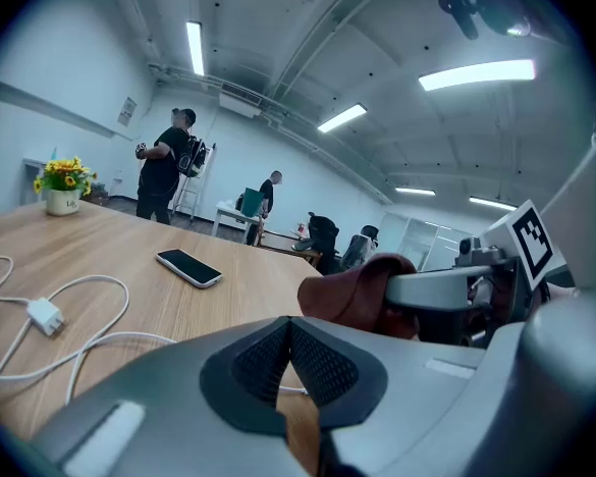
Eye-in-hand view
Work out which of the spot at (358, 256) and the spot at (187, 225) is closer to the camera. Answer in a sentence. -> From the camera's viewpoint, the closer of the spot at (358, 256) and the spot at (187, 225) is the spot at (358, 256).
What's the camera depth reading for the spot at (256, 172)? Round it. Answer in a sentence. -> Along the camera's viewing axis, the spot at (256, 172) is 3.6 m out.
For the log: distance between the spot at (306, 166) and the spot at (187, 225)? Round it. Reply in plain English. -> Straight-line distance, the spot at (306, 166) to the spot at (187, 225): 3.3 m.
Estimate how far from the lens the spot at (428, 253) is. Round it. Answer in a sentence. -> In this image, the depth of the spot at (428, 253) is roughly 4.0 m.
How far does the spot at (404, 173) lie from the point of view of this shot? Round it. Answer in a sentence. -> Seen from the camera, the spot at (404, 173) lies at a depth of 4.2 m.
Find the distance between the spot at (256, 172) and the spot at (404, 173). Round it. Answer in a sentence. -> The Euclidean distance from the spot at (256, 172) to the spot at (404, 173) measures 4.5 m.
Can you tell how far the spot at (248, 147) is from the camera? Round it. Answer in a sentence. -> The camera is separated from the spot at (248, 147) by 3.4 m.
